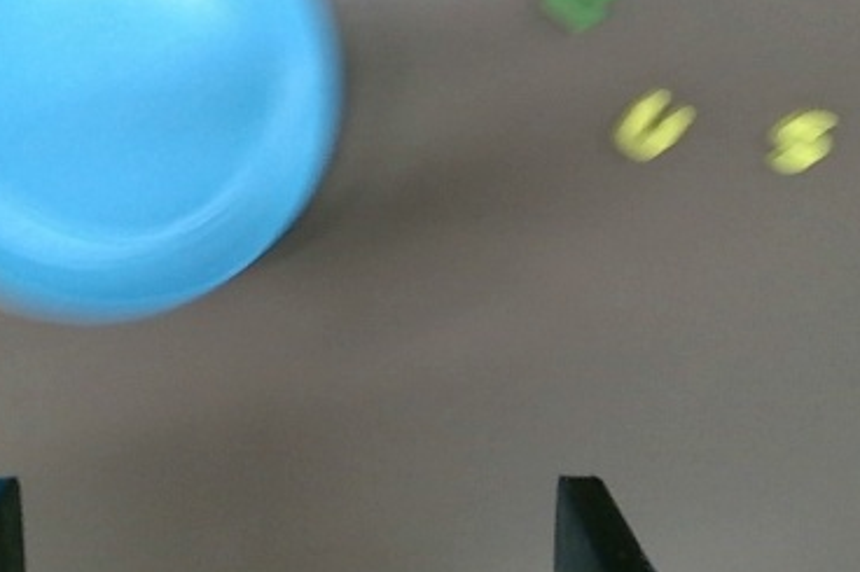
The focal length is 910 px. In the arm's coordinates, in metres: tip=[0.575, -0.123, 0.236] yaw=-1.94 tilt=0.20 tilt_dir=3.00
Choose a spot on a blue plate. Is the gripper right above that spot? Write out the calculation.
Blue plate: pixel (80, 75)
Spot straight below the gripper: (297, 149)
Gap right in the image ≈ -0.092 m
Gap up in the image ≈ 0.032 m
Image right, in the arm's axes = (cos(yaw), sin(yaw)) = (cos(-1.94), sin(-1.94)) = (-0.361, -0.933)
Image up, in the arm's axes = (-sin(yaw), cos(yaw)) = (0.933, -0.361)
Move = gap right · image right + gap up · image up = -0.092 · (-0.361, -0.933) + 0.032 · (0.933, -0.361) = (0.063, 0.074) m
Target = tip + move = (0.575, -0.123) + (0.063, 0.074) = (0.638, -0.049) m
Distance to move = √(0.063² + 0.074²) = 0.097 m
Lined up (within 0.02 m)? 0.097 ≥ 0.02, so no
